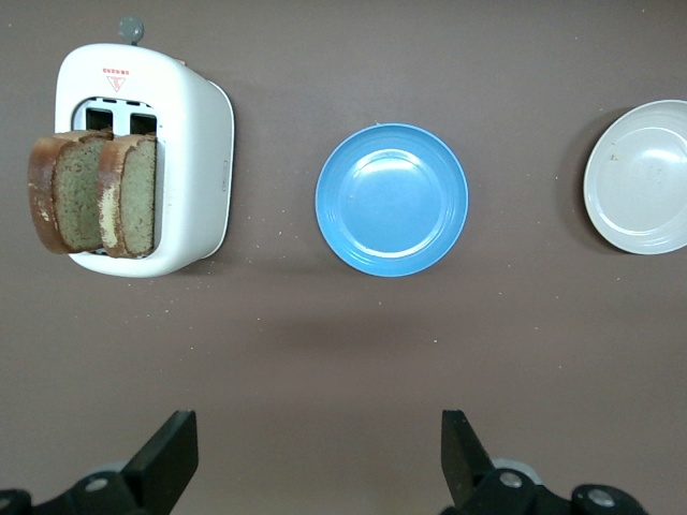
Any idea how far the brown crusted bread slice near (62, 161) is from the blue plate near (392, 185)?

14 in

